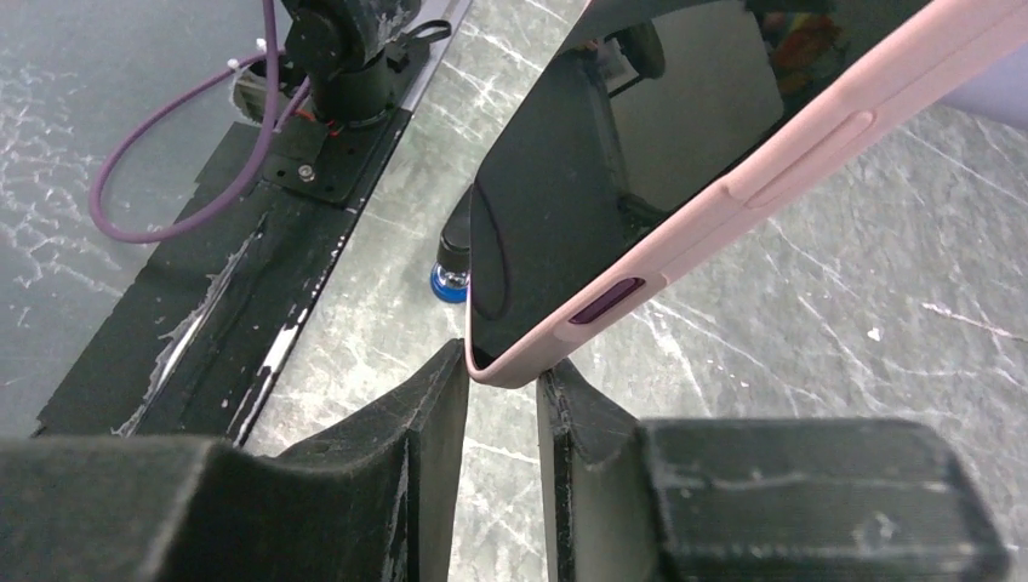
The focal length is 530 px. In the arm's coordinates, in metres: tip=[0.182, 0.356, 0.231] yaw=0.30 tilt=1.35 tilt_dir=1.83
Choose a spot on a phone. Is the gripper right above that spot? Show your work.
Phone: pixel (704, 103)
Where the gripper would land: (503, 354)
Error right in the image ≈ 0.019 m
Error up in the image ≈ 0.008 m
Image right, in the arm's axes = (cos(yaw), sin(yaw)) = (cos(0.30), sin(0.30)) = (0.955, 0.296)
Image up, in the arm's axes = (-sin(yaw), cos(yaw)) = (-0.296, 0.955)
Move = error right × image right + error up × image up = 0.019 × (0.955, 0.296) + 0.008 × (-0.296, 0.955) = (0.016, 0.013) m
New position = tip + move = (0.182, 0.356) + (0.016, 0.013) = (0.198, 0.369) m
Length of the move = √(0.016² + 0.013²) = 0.021 m
Lined up (within 0.02 m)? 0.021 ≥ 0.02, so no
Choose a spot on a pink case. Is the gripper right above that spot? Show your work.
Pink case: pixel (961, 33)
Where the gripper would land: (503, 354)
Error right in the image ≈ 0.033 m
Error up in the image ≈ -0.005 m, after correcting for the viewing angle (in raw pixels, the point is above the landing spot)
Image right, in the arm's axes = (cos(yaw), sin(yaw)) = (cos(0.30), sin(0.30)) = (0.955, 0.296)
Image up, in the arm's axes = (-sin(yaw), cos(yaw)) = (-0.296, 0.955)
Move = error right × image right + error up × image up = 0.033 × (0.955, 0.296) + (-0.005) × (-0.296, 0.955) = (0.033, 0.005) m
New position = tip + move = (0.182, 0.356) + (0.033, 0.005) = (0.215, 0.361) m
Length of the move = √(0.033² + 0.005²) = 0.033 m
Lined up (within 0.02 m)? 0.033 ≥ 0.02, so no
